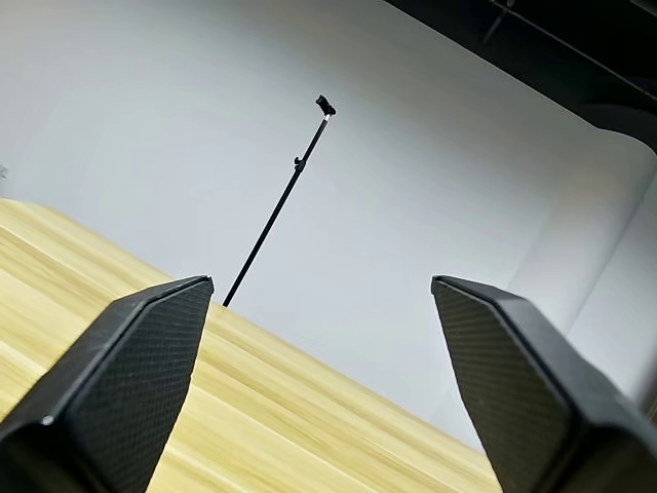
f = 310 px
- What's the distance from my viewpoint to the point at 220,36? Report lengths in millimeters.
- 1488mm
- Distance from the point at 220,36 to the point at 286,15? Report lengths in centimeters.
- 33.4cm
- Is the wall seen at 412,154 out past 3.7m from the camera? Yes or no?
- no
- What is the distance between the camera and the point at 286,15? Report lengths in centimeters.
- 149.1cm
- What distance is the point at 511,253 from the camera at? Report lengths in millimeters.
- 1552mm
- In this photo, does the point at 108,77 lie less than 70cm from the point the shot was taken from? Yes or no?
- no
